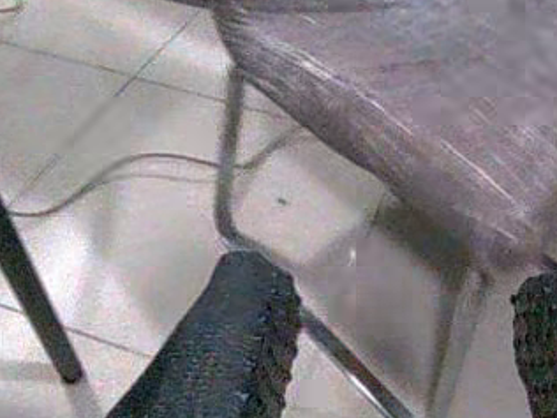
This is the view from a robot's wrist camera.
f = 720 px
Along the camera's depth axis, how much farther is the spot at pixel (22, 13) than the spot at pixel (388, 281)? 0.473m.
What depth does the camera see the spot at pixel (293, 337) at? 0.094m.
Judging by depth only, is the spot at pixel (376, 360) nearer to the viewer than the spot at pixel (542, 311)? No.
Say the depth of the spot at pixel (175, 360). 0.070m.
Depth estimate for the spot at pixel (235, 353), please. 0.074m.
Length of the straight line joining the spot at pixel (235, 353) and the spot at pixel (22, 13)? 1.547m.
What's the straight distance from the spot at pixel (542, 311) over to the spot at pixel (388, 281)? 0.931m.
